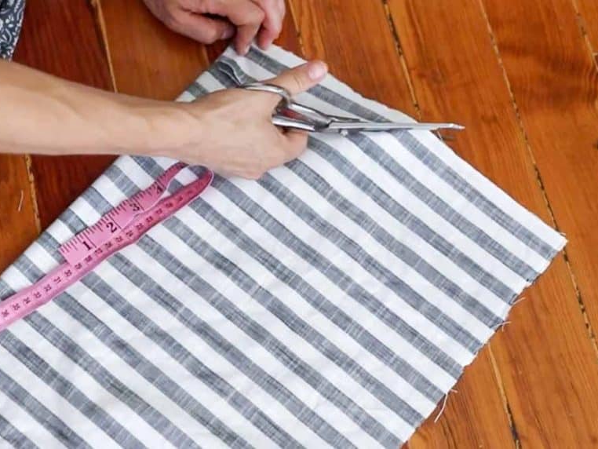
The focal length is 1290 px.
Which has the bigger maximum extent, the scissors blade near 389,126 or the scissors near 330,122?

The scissors

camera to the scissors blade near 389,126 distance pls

104.6 cm

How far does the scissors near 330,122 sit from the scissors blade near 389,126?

5.2 cm

